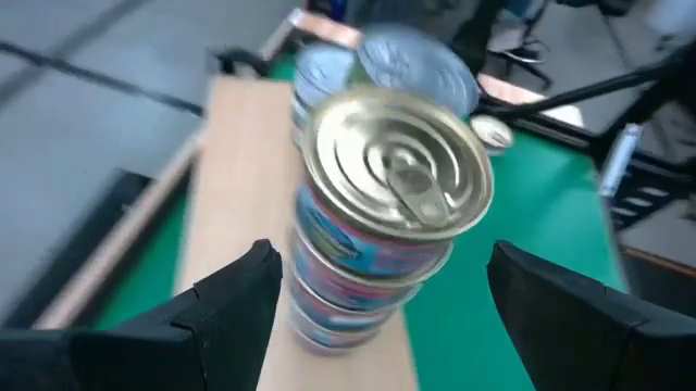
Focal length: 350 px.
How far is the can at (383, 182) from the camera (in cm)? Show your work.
True span ≈ 8.4 cm
Edges: (307, 173), (491, 197)
Span in the image = √((491 − 307)² + (197 − 173)²) = 186 px
Distance = focal length × true span ÷ span in the image = 350 × 8.4 ÷ 186 = 15.8 cm
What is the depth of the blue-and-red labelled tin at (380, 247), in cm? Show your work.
True span ≈ 6.7 cm
Edges: (297, 215), (427, 265)
Span in the image = √((427 − 297)² + (265 − 215)²) = 139 px
Distance = focal length × true span ÷ span in the image = 350 × 6.7 ÷ 139 = 16.9 cm
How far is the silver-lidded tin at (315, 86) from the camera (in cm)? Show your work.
True span ≈ 11.4 cm
Edges: (297, 143), (330, 44)
Span in the image = √((330 − 297)² + (143 − 44)²) = 104 px
Distance = focal length × true span ÷ span in the image = 350 × 11.4 ÷ 104 = 38.4 cm
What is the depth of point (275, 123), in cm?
43.5
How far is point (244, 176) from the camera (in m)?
0.38
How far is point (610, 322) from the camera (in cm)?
6.1
